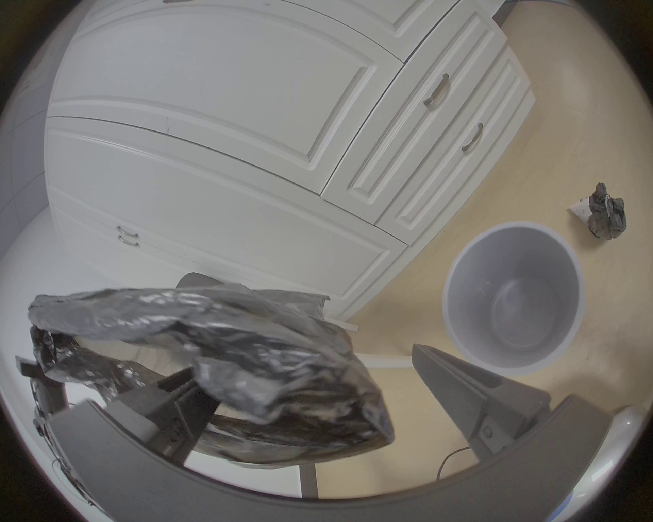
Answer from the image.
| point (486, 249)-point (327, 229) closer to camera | Point (486, 249) |
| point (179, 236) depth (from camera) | 47.3 centimetres |
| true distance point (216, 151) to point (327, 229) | 37.1 centimetres |
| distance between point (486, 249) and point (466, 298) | 10.5 centimetres |
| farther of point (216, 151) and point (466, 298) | Point (216, 151) |
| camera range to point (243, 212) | 45.8 centimetres |
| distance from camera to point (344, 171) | 40.6 centimetres |
